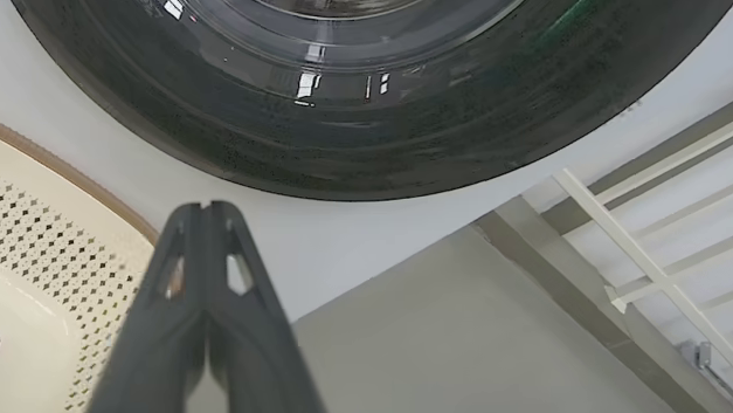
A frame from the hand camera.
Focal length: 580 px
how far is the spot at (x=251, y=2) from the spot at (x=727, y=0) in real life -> 27.9cm
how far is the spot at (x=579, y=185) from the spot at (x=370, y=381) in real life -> 79.8cm
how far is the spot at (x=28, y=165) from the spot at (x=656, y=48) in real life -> 44.5cm
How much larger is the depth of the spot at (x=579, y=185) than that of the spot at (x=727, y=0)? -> 107.6cm
